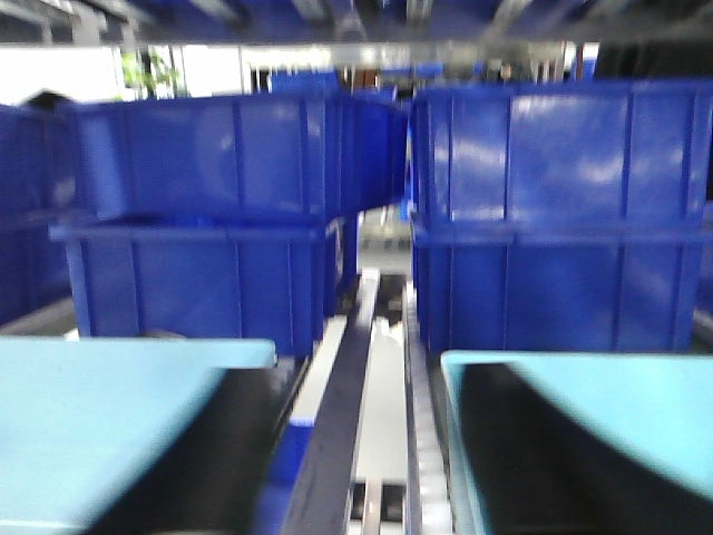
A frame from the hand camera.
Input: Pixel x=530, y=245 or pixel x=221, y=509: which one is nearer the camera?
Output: Pixel x=221, y=509.
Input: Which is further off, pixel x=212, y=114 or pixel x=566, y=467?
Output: Pixel x=212, y=114.
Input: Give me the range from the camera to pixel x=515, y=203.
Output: About 66.9 cm.
